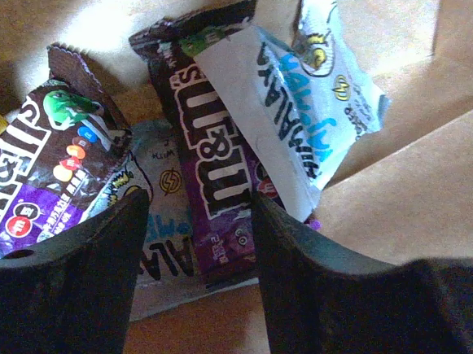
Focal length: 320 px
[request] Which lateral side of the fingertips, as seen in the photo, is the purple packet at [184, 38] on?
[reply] left
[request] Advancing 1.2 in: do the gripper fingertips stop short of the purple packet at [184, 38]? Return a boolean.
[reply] True
